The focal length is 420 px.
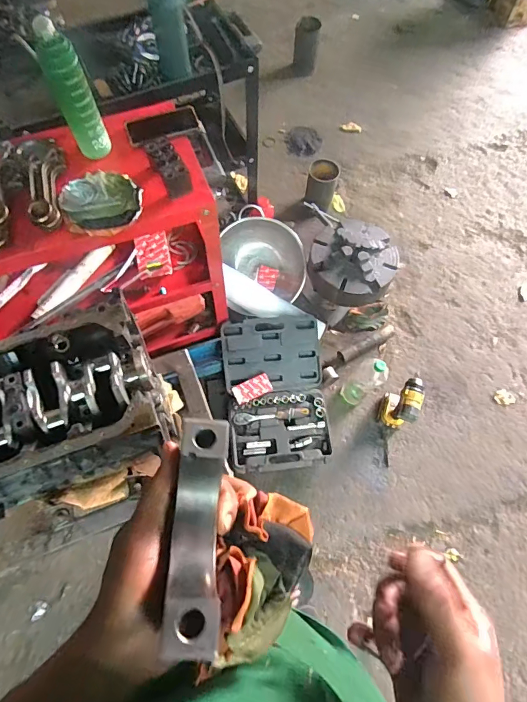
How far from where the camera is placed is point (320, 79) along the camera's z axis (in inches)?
89.09

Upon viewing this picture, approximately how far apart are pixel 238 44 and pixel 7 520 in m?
1.431

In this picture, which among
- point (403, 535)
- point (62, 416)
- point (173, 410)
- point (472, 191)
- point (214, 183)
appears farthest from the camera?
point (472, 191)

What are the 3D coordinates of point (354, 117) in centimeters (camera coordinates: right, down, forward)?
(47.4, -121.8, 218.5)

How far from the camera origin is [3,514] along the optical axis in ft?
3.354

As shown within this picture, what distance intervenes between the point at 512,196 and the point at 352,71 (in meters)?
1.111

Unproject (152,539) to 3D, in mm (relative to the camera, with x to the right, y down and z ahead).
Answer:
(-66, 113, 251)

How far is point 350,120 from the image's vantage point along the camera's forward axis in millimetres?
2149

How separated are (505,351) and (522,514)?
598 mm

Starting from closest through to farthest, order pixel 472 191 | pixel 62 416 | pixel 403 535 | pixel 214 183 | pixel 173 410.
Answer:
pixel 62 416
pixel 214 183
pixel 173 410
pixel 403 535
pixel 472 191

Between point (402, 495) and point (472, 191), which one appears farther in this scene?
point (472, 191)

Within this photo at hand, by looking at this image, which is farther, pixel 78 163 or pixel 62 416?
pixel 78 163

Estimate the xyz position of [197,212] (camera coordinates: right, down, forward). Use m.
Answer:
(-0.147, -0.310, 0.937)

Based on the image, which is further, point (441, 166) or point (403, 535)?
point (441, 166)

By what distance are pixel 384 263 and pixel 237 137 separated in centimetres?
63.6

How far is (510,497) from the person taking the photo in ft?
4.652

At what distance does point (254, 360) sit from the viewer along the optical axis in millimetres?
1448

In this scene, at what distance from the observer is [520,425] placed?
1.529m

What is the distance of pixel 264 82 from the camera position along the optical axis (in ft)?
7.245

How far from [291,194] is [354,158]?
44.2cm

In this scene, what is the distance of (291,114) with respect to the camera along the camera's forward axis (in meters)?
2.135

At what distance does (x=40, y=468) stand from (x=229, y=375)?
2.410 ft

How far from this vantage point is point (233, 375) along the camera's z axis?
1.436 metres
